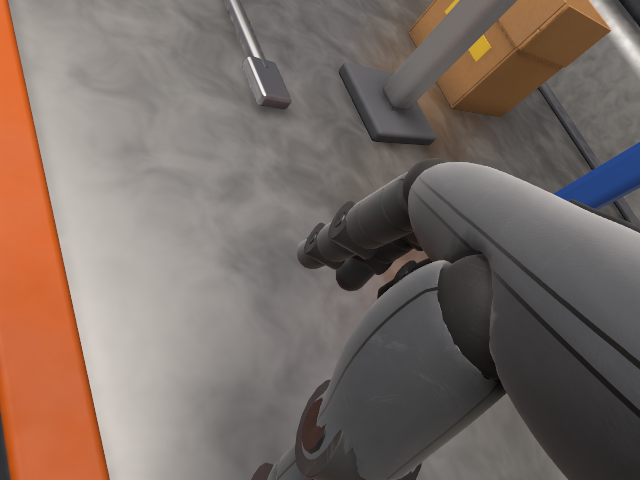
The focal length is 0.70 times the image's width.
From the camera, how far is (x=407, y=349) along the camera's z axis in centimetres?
8.6

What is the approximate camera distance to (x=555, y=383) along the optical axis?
0.204 feet

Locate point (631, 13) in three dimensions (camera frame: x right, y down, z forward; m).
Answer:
(1.218, -0.886, 1.765)

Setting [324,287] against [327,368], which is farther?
[324,287]

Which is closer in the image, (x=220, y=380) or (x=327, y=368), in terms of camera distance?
(x=220, y=380)

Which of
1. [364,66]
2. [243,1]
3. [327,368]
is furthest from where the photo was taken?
[364,66]

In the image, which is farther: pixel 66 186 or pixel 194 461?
pixel 66 186

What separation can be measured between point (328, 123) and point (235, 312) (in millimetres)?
258

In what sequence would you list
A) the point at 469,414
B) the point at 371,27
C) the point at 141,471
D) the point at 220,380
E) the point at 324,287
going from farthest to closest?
the point at 371,27, the point at 324,287, the point at 220,380, the point at 141,471, the point at 469,414

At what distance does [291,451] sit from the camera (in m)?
0.115

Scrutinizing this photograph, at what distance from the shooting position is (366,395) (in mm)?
92

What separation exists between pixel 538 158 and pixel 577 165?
155 mm

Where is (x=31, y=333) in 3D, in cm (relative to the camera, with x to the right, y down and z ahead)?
(-15.2, 4.9, 23.7)

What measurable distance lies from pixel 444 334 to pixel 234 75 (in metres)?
0.419

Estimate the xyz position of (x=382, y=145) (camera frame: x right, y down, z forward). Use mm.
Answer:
(74, -111, 532)

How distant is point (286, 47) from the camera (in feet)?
1.706

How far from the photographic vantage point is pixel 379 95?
548mm

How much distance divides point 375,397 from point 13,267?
0.239 m

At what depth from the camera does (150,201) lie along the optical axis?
1.074ft

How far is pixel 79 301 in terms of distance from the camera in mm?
269

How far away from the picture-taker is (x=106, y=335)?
0.268 m

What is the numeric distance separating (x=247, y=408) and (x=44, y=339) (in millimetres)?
126

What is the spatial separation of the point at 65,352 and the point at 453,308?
230 mm
